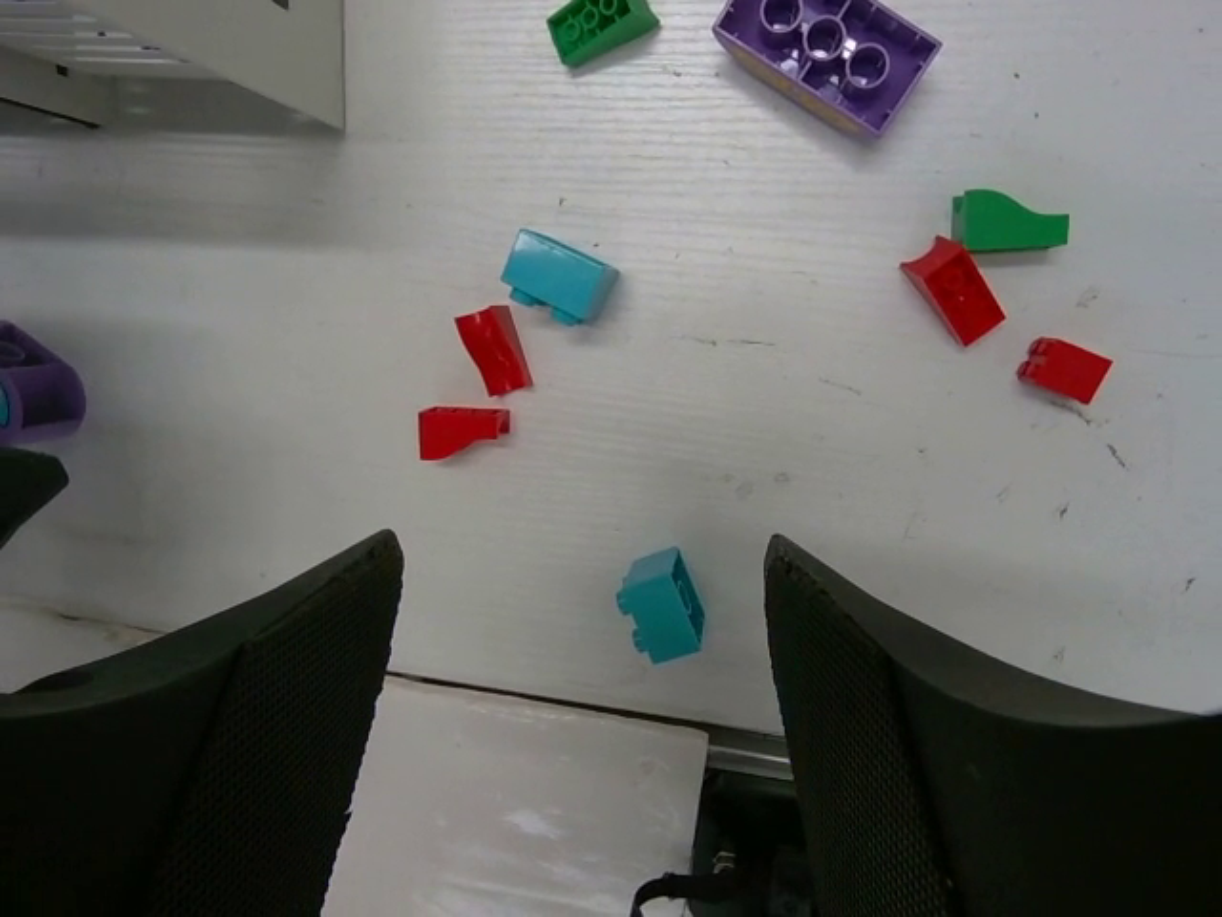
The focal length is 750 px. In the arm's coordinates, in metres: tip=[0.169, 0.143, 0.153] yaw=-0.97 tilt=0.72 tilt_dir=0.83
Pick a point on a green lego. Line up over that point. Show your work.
Green lego: pixel (990, 220)
Spot straight below the gripper: (667, 444)
Offset right in the image: about 0.105 m
Offset up in the image: about 0.079 m
Image right, in the arm's axes = (cos(yaw), sin(yaw)) = (cos(-0.97), sin(-0.97)) = (0.565, -0.825)
Image up, in the arm's axes = (-sin(yaw), cos(yaw)) = (0.825, 0.565)
Move = offset right * image right + offset up * image up = 0.105 * (0.565, -0.825) + 0.079 * (0.825, 0.565) = (0.124, -0.042) m
Goal = tip + move = (0.169, 0.143) + (0.124, -0.042) = (0.293, 0.101) m
Length of the move = sqrt(0.124^2 + (-0.042)^2) = 0.131 m
Lined up to begin with (within 0.02 m)? 0.131 >= 0.02, so no
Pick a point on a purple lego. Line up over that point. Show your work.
Purple lego: pixel (846, 58)
Spot straight below the gripper: (667, 444)
Offset right in the image: about 0.056 m
Offset up in the image: about 0.128 m
Image right, in the arm's axes = (cos(yaw), sin(yaw)) = (cos(-0.97), sin(-0.97)) = (0.565, -0.825)
Image up, in the arm's axes = (-sin(yaw), cos(yaw)) = (0.825, 0.565)
Move = offset right * image right + offset up * image up = 0.056 * (0.565, -0.825) + 0.128 * (0.825, 0.565) = (0.137, 0.026) m
Goal = tip + move = (0.169, 0.143) + (0.137, 0.026) = (0.306, 0.169) m
Length of the move = sqrt(0.137^2 + 0.026^2) = 0.139 m
Lined up to begin with (within 0.02 m)? 0.139 >= 0.02, so no
